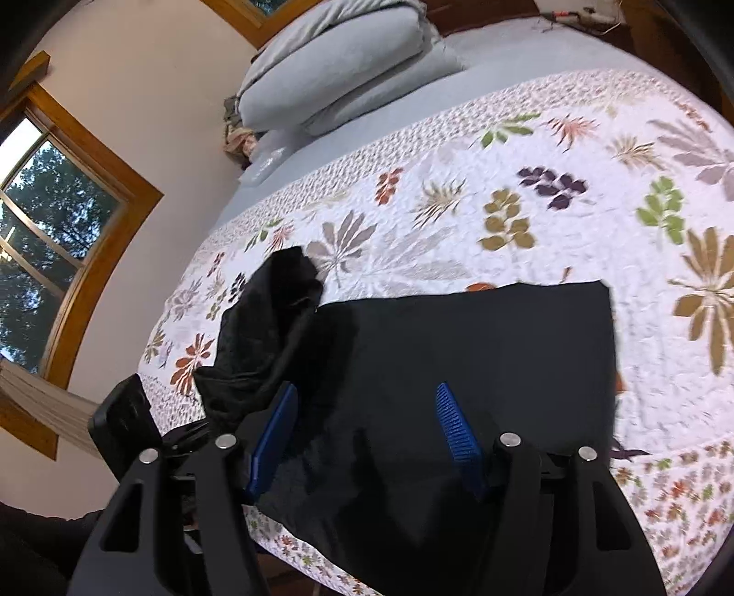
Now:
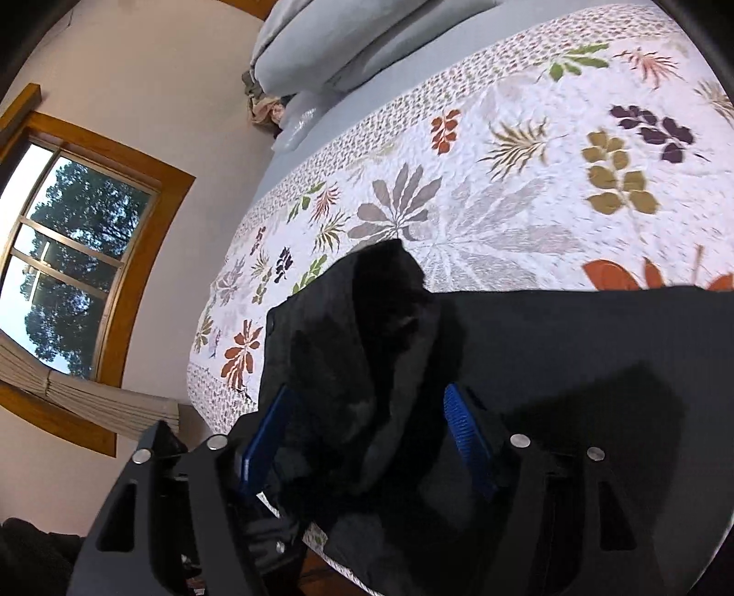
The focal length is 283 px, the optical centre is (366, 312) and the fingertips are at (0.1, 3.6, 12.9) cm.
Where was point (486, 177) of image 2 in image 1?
[410, 225]
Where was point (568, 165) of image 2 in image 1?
[472, 216]
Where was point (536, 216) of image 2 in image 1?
[439, 254]
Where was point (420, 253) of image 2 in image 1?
[351, 281]
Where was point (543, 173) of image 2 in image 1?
[451, 223]
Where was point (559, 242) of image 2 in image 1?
[453, 272]
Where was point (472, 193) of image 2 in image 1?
[397, 237]
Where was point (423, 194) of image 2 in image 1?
[360, 236]
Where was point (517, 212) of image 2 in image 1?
[426, 252]
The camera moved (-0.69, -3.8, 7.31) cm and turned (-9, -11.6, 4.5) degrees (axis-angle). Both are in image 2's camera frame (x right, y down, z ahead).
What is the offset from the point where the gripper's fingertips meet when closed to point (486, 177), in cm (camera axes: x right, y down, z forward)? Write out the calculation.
Same point in image 1: (410, 225)
Lens distortion: too large to triangulate
Depth by eye ≈ 24.3 cm
Right of the camera ≈ 12.2 cm
Down from the camera ≈ -13.7 cm
From the fingertips = (right, down, depth) - fingertips = (12.2, -13.7, 24.3) - (0.1, 3.6, 12.9) = (12.1, -17.3, 11.4) cm
Would closing now pinch that exact spot? no
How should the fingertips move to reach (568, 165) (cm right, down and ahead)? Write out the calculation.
Same point in image 1: (472, 216)
Lens distortion: too large to triangulate
Depth by eye ≈ 16.5 cm
Right of the camera ≈ 16.8 cm
Down from the camera ≈ -12.2 cm
From the fingertips = (right, down, depth) - fingertips = (16.8, -12.2, 16.5) - (0.1, 3.6, 12.9) = (16.7, -15.8, 3.6) cm
Would closing now pinch that exact spot? no
